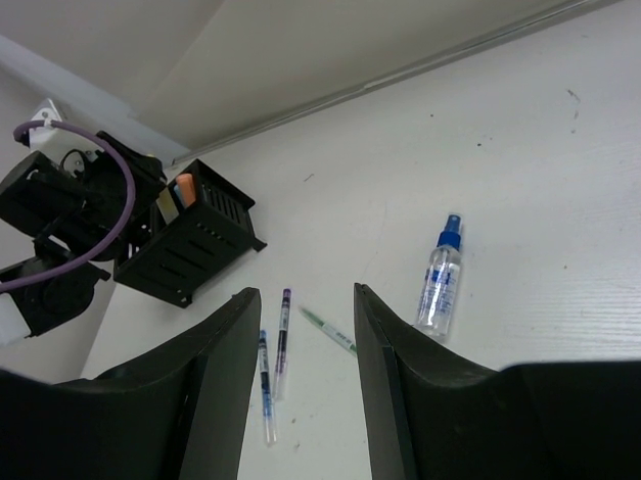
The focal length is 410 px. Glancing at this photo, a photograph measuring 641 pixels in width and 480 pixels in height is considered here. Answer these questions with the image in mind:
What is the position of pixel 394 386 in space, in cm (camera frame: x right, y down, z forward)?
(1.2, 2.4, 6.6)

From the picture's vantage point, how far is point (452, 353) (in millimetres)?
84

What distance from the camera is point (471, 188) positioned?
0.461 metres

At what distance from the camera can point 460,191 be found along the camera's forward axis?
0.468 metres

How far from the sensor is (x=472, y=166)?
473 millimetres

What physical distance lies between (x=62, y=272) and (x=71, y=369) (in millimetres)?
535

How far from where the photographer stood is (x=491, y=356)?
1.211 feet

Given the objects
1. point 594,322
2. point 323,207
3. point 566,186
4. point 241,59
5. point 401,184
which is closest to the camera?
point 594,322

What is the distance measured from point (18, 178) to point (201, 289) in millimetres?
341

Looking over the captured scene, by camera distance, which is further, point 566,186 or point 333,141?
point 333,141

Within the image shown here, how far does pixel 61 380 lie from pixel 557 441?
94.6cm

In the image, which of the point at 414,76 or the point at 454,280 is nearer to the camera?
the point at 454,280

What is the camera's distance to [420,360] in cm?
7.9

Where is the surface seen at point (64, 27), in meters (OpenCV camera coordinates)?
(-0.448, -0.374, 0.703)

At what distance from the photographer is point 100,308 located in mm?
866

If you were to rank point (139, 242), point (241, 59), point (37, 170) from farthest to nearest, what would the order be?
1. point (241, 59)
2. point (139, 242)
3. point (37, 170)

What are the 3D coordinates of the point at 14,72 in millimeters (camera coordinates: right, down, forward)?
(-617, -339, 809)

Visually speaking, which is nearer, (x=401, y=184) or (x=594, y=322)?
(x=594, y=322)

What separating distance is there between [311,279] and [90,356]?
1.708 feet

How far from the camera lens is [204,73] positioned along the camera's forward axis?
73.7cm

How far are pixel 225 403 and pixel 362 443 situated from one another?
35.6 cm

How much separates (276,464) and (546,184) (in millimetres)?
416

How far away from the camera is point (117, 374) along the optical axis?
2.82 inches
